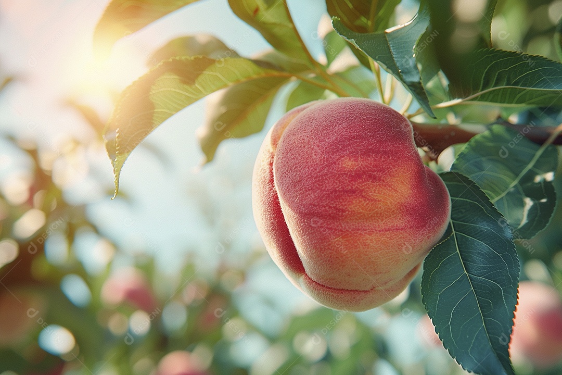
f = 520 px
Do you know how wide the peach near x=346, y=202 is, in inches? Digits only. 2.6
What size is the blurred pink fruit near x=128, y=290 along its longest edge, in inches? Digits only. 2.4
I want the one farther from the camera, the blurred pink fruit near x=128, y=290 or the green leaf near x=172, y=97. blurred pink fruit
